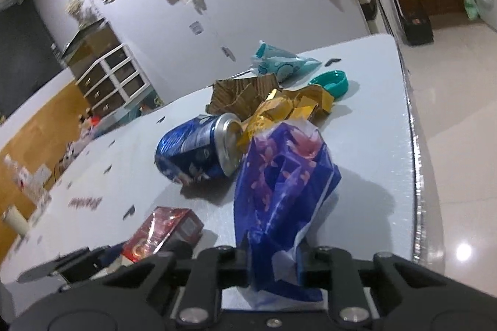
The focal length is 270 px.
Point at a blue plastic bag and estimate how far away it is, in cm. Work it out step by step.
Location: (269, 58)
Edges: (253, 55), (306, 73)
Apparent size = √((306 − 253)² + (73 − 55)²) = 56 px
True size ≈ 8.7 cm
Distance = focal length × true size ÷ apparent size = 270 × 8.7 ÷ 56 = 41.9 cm
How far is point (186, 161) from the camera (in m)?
0.26
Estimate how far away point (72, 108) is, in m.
1.40
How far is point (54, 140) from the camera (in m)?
1.28
